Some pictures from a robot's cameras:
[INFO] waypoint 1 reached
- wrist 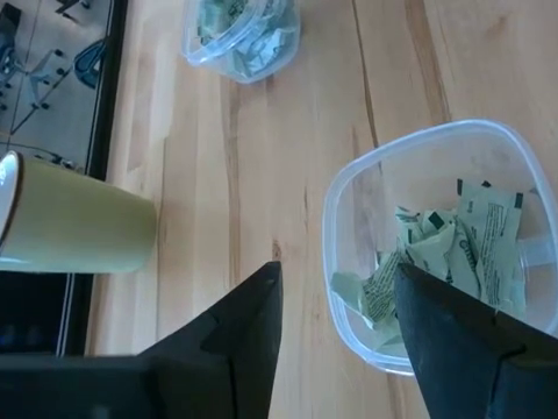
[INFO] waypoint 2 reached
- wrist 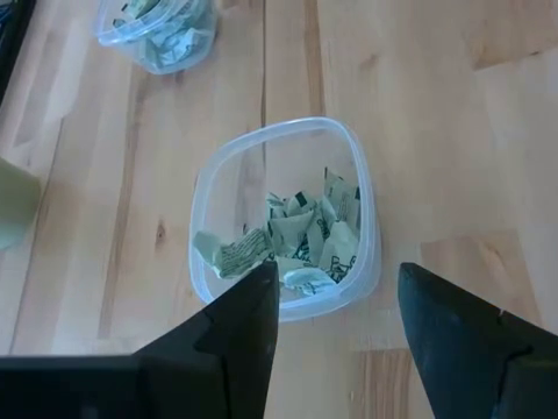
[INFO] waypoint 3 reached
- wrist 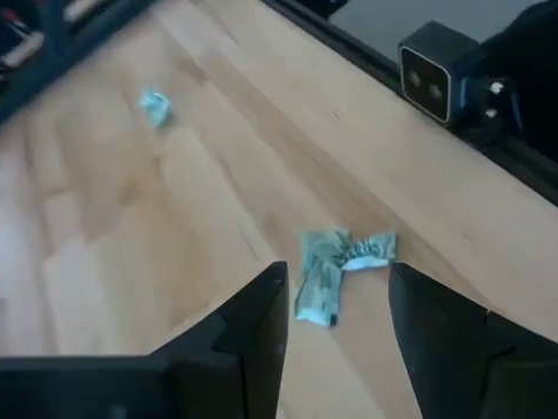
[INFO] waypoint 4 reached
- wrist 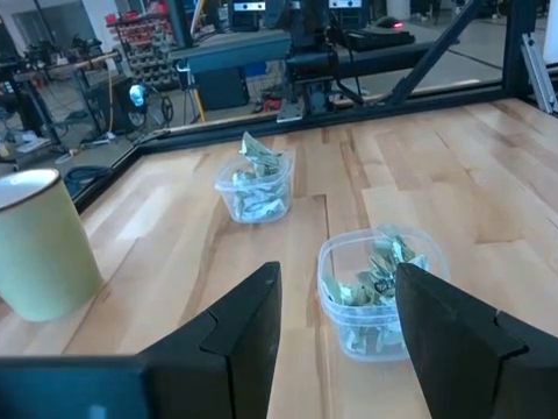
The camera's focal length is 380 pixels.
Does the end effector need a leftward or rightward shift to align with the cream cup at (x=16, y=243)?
Left
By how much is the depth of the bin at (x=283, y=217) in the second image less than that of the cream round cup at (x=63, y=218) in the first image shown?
107 mm
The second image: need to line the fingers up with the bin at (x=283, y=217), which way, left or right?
Left
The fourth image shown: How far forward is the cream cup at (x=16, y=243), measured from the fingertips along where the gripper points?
Roughly 159 mm
